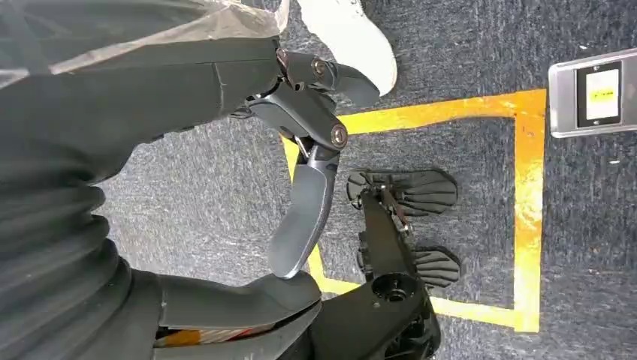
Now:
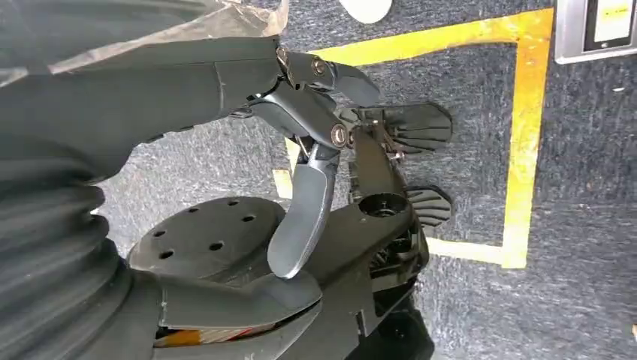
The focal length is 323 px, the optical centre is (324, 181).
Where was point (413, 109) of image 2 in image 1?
[419, 174]
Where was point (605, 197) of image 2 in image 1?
[614, 263]
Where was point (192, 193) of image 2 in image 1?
[202, 245]
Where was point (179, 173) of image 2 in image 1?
[189, 226]
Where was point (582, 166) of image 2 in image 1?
[587, 233]
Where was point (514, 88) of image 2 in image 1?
[515, 158]
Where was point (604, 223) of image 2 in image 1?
[615, 289]
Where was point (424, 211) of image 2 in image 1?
[432, 272]
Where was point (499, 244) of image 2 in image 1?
[511, 306]
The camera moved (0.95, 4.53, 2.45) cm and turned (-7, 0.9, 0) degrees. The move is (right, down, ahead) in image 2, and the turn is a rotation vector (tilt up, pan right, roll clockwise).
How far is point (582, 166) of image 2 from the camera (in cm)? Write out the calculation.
Same point in image 1: (587, 233)
Lens distortion: small
Corrected for the turn = (587, 233) rotated by (7, -0.9, 0) degrees = (576, 193)
Parallax in y = 193 - 166 = 27 px
Pixels from centre = 193 - 181 = 12 px
Depth = (focal length * move down - pixels from centre * move ahead) / parallax = (323 * 4.53 - 12 * 2.45) / 27 = (1463.19 - 29.4) / 27 = 1433.79 / 27 = 53.1 cm
